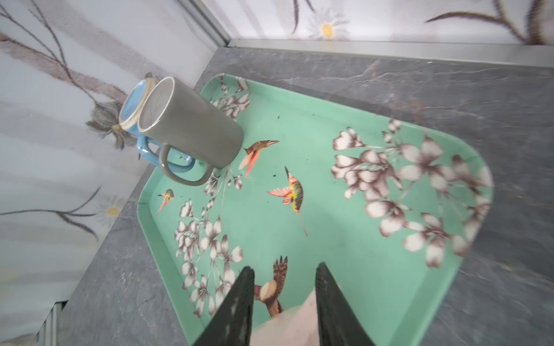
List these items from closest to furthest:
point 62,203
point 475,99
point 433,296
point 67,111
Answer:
point 433,296, point 475,99, point 67,111, point 62,203

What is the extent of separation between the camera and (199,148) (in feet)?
0.874

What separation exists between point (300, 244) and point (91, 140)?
490mm

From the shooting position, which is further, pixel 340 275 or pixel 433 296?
pixel 340 275

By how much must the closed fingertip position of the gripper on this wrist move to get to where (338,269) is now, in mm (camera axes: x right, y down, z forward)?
(53, 39, 88)

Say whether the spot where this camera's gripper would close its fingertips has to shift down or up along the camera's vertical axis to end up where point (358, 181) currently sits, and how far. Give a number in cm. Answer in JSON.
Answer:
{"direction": "up", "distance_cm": 3.5}

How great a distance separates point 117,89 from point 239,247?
42.2 cm

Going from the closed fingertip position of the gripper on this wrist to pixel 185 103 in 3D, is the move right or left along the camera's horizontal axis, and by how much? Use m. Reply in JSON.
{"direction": "left", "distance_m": 0.116}

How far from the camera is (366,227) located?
0.182 m

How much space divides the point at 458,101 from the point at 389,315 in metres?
0.185

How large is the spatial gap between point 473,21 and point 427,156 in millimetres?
145

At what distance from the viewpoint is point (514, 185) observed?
145 millimetres

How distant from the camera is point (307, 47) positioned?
0.331 m

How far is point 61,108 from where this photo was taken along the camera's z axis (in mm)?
370

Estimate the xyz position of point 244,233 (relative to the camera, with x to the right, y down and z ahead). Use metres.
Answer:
(-0.050, 0.080, 0.249)

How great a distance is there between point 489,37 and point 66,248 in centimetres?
80.8

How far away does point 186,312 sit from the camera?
24.9 cm

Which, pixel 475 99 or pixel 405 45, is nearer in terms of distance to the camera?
pixel 475 99

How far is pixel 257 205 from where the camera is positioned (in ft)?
0.829

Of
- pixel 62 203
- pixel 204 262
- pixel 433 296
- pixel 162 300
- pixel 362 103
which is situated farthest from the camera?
pixel 62 203

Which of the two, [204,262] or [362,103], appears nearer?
[362,103]

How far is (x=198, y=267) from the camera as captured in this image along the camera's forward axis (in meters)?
0.271

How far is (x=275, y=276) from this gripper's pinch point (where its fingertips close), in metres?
0.131

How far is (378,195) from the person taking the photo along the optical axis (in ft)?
0.608

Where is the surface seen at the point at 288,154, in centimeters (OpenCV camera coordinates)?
(0.6, -1.3, 25.5)

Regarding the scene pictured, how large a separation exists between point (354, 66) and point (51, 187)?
23.75 inches

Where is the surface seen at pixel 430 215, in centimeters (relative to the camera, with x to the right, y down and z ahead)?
(12.0, 3.8, 16.1)
